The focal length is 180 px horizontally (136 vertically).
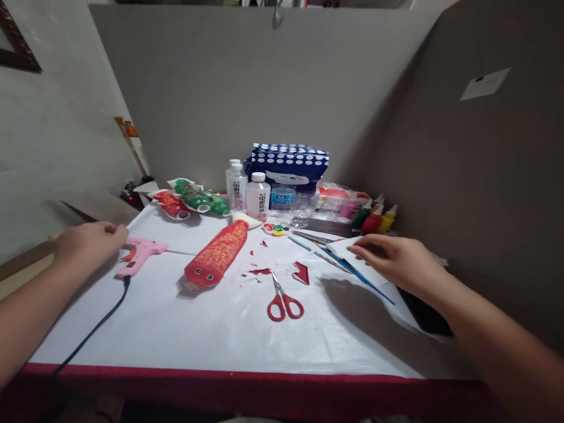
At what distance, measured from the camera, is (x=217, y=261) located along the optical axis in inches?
11.97

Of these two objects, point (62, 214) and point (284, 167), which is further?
point (62, 214)

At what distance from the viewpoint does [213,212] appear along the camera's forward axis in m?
0.529

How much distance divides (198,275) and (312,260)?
0.238m

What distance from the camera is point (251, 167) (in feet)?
1.925

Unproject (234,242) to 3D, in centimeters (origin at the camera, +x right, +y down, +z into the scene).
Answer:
(-9.6, 8.3, 36.2)

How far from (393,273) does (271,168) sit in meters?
0.409

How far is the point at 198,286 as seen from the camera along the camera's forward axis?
274 millimetres

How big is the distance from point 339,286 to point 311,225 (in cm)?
24.2

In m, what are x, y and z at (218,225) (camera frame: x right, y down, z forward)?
(-0.183, 0.052, 0.507)

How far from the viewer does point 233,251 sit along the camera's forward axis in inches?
13.60

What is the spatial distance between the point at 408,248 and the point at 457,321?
10.0 centimetres

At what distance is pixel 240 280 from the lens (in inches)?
13.20

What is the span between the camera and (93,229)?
0.919 feet

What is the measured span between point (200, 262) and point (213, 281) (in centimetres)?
4.7

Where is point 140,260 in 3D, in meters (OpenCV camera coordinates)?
(-0.281, 0.129, 0.336)

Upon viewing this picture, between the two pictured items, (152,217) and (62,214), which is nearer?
(152,217)

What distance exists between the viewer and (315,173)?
0.517 m

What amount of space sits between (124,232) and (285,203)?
38.8 cm

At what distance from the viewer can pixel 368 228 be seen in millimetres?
525
